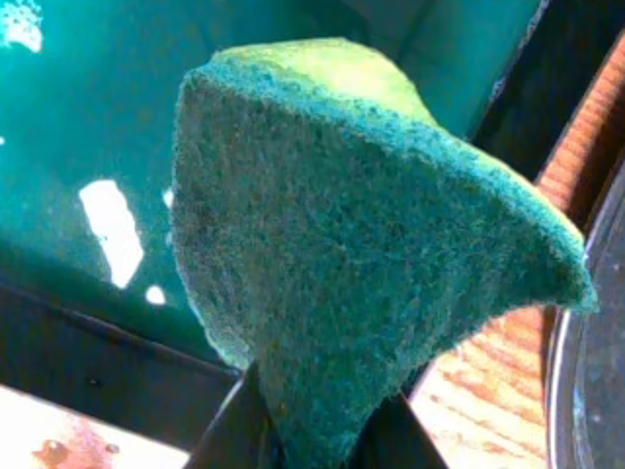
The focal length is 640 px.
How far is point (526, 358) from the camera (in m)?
0.23
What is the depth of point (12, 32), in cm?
18.2
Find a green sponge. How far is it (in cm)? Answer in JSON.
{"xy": [364, 237], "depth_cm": 7.0}
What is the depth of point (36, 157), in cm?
19.2
